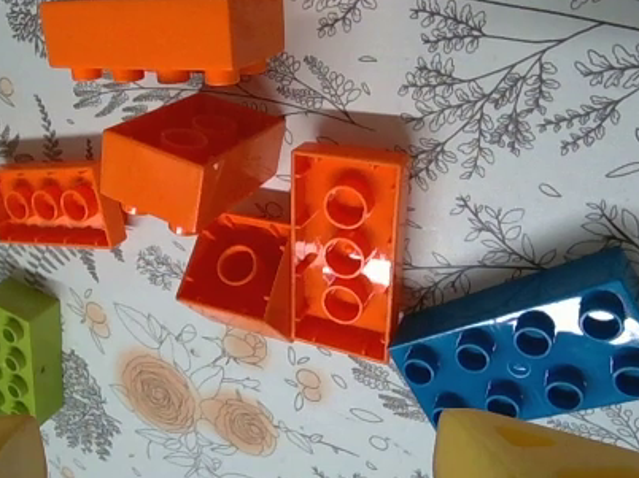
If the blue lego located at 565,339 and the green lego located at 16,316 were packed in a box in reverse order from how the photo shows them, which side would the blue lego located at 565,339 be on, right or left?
Left
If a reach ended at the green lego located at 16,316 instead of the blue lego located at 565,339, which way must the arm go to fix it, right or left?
Right
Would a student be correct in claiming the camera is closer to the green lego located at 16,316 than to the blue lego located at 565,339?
No
